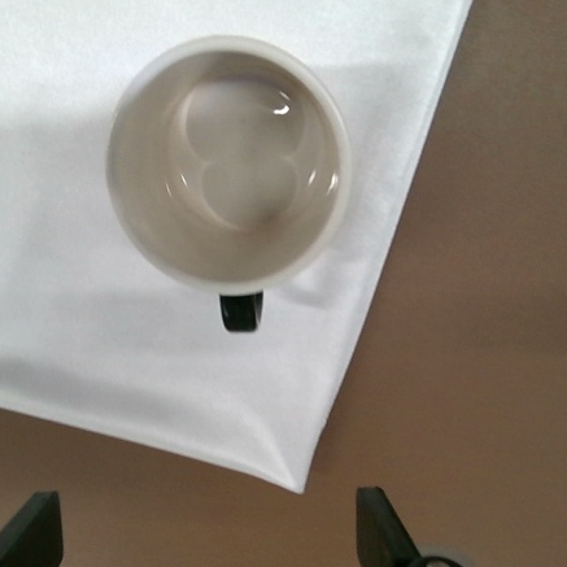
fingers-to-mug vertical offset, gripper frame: up by 129mm
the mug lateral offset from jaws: right by 4mm
